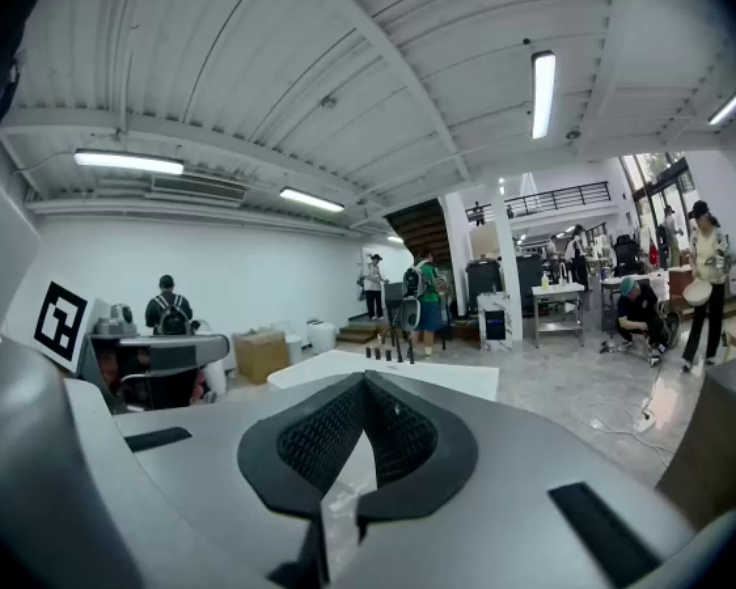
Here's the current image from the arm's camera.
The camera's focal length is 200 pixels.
closer to camera (the tub @ (x=434, y=374) vs the spot at pixel (x=232, y=272)) = tub @ (x=434, y=374)
closer to camera (the spot at pixel (x=235, y=292) vs the spot at pixel (x=358, y=305)) = spot at pixel (x=235, y=292)
closer to camera (the spot at pixel (x=314, y=308) vs the spot at pixel (x=428, y=148)) = spot at pixel (x=428, y=148)
sensor-to-spot at pixel (x=324, y=295) distance (metres) = 4.62
the spot at pixel (x=455, y=200) depth from viewpoint (metres) = 4.20
point-to-point distance the tub @ (x=434, y=374)–the spot at pixel (x=324, y=295) (metres) = 3.73
